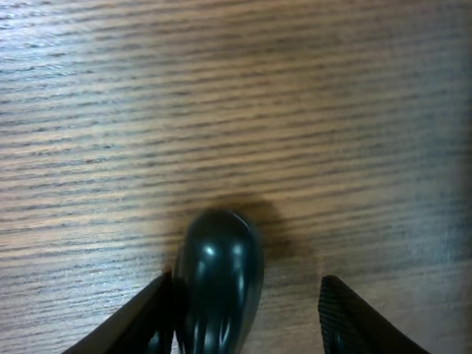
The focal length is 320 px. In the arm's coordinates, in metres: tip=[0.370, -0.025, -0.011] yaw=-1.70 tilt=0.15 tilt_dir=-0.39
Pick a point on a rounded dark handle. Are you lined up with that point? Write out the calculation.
Rounded dark handle: at (218, 270)
Spot straight below the gripper: (246, 291)
Error right in the image ≈ -0.008 m
Error up in the image ≈ 0.015 m
Image right, in the arm's axes = (cos(yaw), sin(yaw)) = (cos(-1.70), sin(-1.70)) = (-0.129, -0.992)
Image up, in the arm's axes = (-sin(yaw), cos(yaw)) = (0.992, -0.129)
Move = error right × image right + error up × image up = -0.008 × (-0.129, -0.992) + 0.015 × (0.992, -0.129) = (0.016, 0.006) m
Goal = tip + move = (0.370, -0.025) + (0.016, 0.006) = (0.386, -0.019) m
Length of the move = √(0.016² + 0.006²) = 0.017 m
Lined up (within 0.02 m)? 0.017 < 0.02, so yes
